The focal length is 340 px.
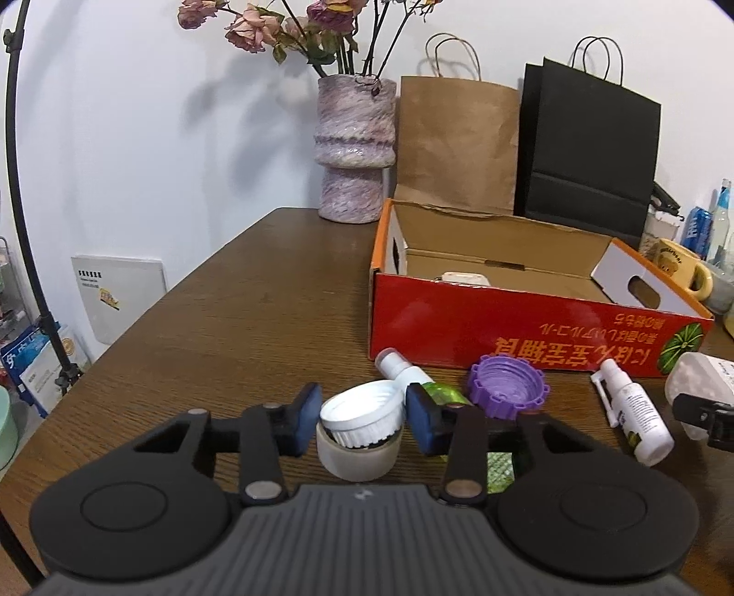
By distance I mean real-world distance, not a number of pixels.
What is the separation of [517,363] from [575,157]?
42.1cm

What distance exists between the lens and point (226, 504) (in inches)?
2.03

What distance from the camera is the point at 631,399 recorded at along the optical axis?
177 mm

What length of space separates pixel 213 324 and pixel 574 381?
30.1 centimetres

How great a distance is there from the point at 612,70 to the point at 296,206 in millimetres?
717

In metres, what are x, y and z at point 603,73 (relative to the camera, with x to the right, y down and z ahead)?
(0.464, -0.453, 0.426)

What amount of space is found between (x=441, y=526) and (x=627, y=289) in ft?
1.41

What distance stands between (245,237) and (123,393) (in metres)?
0.32

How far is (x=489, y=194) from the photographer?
1.697ft

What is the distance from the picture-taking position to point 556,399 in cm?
21.4

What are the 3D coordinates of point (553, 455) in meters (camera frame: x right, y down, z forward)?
(0.045, 0.035, 0.067)

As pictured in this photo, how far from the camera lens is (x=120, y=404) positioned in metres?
0.18

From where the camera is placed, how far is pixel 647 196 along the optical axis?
42.8 cm

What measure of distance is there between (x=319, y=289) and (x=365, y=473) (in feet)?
0.75

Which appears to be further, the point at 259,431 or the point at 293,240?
the point at 293,240

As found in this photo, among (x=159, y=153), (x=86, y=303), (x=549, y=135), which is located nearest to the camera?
(x=549, y=135)

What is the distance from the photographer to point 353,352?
0.837ft

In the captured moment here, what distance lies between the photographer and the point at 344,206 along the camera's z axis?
1.735ft

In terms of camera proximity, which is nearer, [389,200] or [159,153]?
[389,200]

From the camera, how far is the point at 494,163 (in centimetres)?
49.8

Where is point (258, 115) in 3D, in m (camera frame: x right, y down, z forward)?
(-0.209, -0.372, 0.571)

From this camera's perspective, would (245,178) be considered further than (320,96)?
Yes

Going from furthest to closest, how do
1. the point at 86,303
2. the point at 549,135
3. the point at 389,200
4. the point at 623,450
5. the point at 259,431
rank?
the point at 86,303 > the point at 549,135 > the point at 389,200 > the point at 623,450 > the point at 259,431
